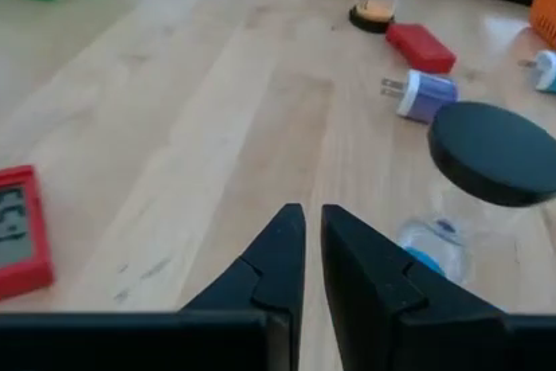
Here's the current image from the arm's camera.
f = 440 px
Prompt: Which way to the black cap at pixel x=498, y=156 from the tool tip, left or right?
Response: right

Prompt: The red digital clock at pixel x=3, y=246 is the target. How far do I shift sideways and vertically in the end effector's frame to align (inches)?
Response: 5 in left, 2 in down

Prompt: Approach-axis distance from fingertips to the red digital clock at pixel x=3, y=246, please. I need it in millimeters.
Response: about 62 mm

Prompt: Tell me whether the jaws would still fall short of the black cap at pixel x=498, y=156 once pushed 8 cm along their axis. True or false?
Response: false

